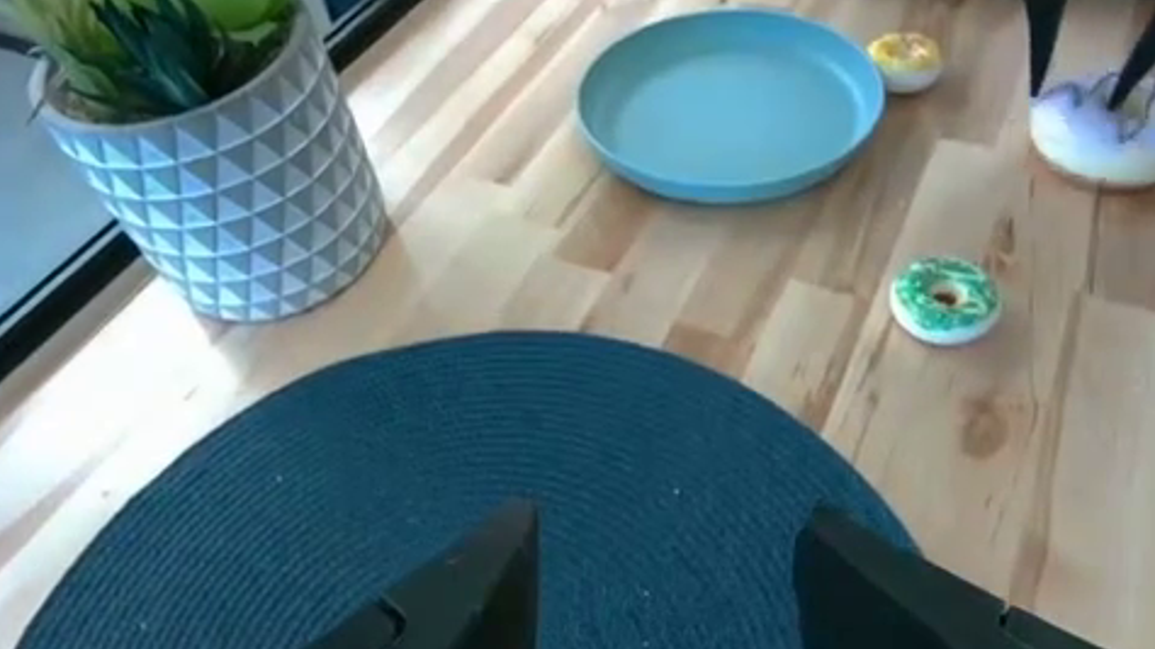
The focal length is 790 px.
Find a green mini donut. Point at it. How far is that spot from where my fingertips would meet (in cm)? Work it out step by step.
Where the fingertips would meet: pixel (679, 546), depth ≈ 11.0 cm
Green mini donut: pixel (944, 295), depth ≈ 38.6 cm
Ahead = object depth − fingertip depth = 38.6 − 11.0 = 27.6 cm
Right of the fingertips ≈ 15.6 cm
Down from the fingertips ≈ -7.5 cm
Total distance = √(ahead² + right² + down²) = √(27.6² + 15.6² + (-7.5)²) = 32.6 cm
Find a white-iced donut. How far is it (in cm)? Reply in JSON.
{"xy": [1122, 149], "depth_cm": 42.5}
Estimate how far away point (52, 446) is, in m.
0.393
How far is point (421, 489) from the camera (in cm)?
35.9
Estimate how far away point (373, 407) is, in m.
0.390
